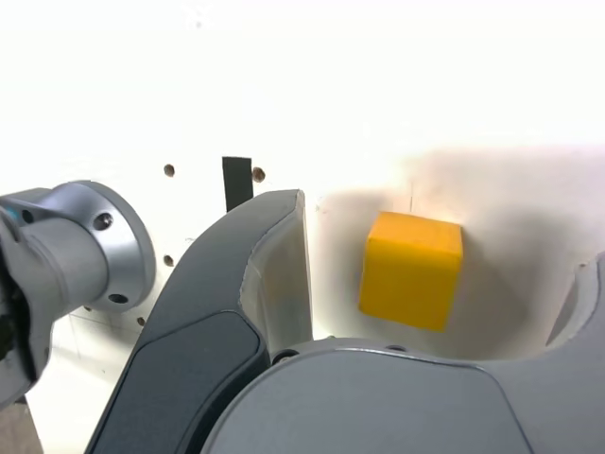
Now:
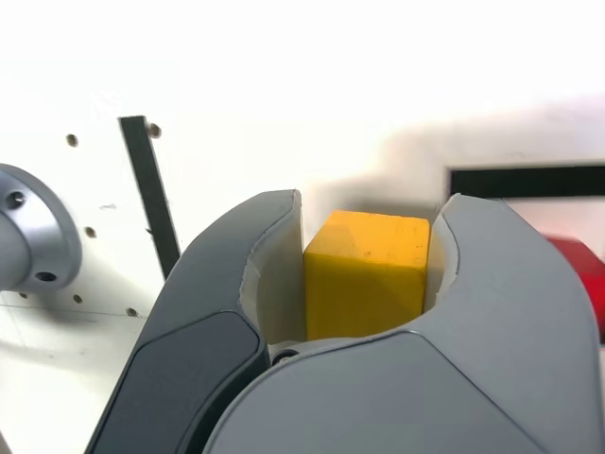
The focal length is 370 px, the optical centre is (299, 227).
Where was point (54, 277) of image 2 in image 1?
[125, 300]
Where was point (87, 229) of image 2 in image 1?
[166, 257]
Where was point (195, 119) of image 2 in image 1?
[304, 169]
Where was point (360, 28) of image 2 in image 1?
[511, 104]
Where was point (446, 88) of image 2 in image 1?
[601, 179]
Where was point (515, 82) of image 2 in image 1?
out of view
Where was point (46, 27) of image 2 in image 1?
[167, 60]
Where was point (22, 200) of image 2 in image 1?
[109, 222]
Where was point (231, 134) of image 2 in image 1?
[340, 190]
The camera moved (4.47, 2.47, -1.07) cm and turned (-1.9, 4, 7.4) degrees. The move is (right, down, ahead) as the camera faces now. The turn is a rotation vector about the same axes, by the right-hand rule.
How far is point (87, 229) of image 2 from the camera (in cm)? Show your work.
Same point in image 1: (166, 257)
Lens distortion: small
With the camera's turn undone = (166, 257) rotated by (1.9, -4, -7.4) degrees = (141, 264)
Shift in x = 141 − 87 = 54 px
Pixels from centre = 141 − 299 = -158 px
Depth = (focal length × move right − pixels from centre × move ahead) / shift = (370 × 4.47 − (-158) × (-1.07)) / 54 = (1653.9 − 169.06) / 54 = 1484.84 / 54 = 27.5 cm
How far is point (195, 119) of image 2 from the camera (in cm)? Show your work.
Same point in image 1: (304, 169)
Lens distortion: small
With the camera's turn undone = (304, 169) rotated by (1.9, -4, -7.4) degrees = (270, 158)
Shift in x = 270 − 195 = 75 px
Pixels from centre = 270 − 299 = -29 px
Depth = (focal length × move right − pixels from centre × move ahead) / shift = (370 × 4.47 − (-29) × (-1.07)) / 75 = (1653.9 − 31.03) / 75 = 1622.87 / 75 = 21.6 cm
